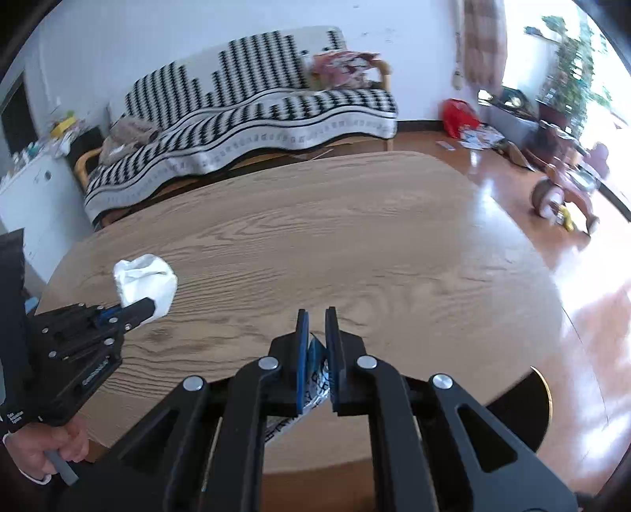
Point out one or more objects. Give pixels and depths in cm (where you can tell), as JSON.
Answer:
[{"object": "white wrapper", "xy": [144, 282], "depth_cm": 17.8}, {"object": "toy tricycle", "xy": [564, 189]}, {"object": "flat printed wrapper", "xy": [316, 378]}]

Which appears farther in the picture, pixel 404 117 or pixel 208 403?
pixel 404 117

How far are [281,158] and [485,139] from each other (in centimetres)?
190.8

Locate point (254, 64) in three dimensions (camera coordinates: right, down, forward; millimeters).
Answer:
(-372, -1164, 1068)

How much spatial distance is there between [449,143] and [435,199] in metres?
1.738

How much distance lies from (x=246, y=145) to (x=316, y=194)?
675 millimetres

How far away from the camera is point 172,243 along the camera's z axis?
0.385 metres

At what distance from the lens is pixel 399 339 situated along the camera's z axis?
22.8cm

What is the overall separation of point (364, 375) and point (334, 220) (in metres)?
0.308

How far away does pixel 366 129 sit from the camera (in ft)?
3.185

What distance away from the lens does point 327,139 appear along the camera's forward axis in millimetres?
970

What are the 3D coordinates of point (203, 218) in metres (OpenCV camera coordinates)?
(-0.218, -0.076, 0.423)

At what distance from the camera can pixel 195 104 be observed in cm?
110.1

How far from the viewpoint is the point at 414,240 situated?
1.049 ft

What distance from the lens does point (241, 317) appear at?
27.0cm

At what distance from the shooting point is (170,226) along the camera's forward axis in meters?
0.427

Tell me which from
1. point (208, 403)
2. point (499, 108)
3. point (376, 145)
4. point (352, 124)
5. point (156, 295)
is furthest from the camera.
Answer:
point (499, 108)
